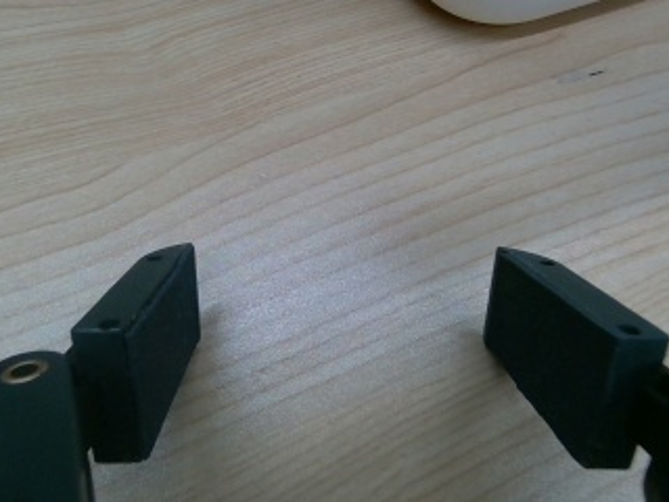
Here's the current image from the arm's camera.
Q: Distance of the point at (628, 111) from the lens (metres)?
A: The z-distance from the camera to the point at (628, 111) is 0.150 metres.
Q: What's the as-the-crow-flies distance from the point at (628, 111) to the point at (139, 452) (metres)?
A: As the crow flies, the point at (628, 111) to the point at (139, 452) is 0.166 metres.
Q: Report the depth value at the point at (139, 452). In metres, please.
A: From the viewpoint of this photo, the point at (139, 452) is 0.064 metres away.
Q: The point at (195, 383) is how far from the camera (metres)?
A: Looking through the camera, the point at (195, 383) is about 0.100 metres away.
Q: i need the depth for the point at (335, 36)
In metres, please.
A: Judging by eye, the point at (335, 36) is 0.160 metres from the camera.
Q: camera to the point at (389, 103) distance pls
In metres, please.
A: Along the camera's viewing axis, the point at (389, 103) is 0.146 metres out.
